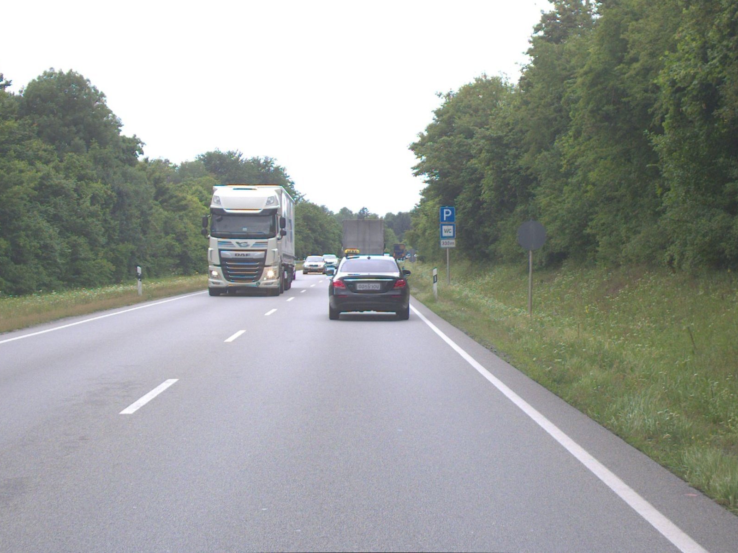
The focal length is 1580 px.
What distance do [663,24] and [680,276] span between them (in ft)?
18.4

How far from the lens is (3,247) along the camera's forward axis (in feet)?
223

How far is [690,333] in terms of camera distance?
84.1 ft

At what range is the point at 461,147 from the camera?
3149 inches

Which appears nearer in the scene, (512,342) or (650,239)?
(512,342)

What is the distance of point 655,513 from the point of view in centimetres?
926

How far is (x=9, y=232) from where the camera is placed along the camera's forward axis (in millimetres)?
67490

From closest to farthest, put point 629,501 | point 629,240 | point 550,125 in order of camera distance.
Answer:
point 629,501
point 629,240
point 550,125

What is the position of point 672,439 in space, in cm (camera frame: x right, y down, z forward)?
(247, 132, 1288)

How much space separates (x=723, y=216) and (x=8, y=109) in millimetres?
49049

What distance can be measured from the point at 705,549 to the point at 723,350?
49.6ft

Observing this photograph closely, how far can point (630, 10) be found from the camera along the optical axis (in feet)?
124

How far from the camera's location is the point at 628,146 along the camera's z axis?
4042cm

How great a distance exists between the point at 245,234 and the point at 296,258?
11.4 feet

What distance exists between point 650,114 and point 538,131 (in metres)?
23.8

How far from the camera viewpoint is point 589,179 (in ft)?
158

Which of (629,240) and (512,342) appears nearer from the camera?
(512,342)

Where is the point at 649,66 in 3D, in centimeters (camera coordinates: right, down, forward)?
(604, -450, 3400)

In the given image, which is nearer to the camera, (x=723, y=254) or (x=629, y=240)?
(x=723, y=254)

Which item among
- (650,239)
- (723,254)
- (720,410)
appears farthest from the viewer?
(650,239)

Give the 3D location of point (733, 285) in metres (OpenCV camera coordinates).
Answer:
(6.74, 0.17, 29.25)

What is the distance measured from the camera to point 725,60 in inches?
1090

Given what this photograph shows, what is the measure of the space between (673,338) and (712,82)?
4.95 metres
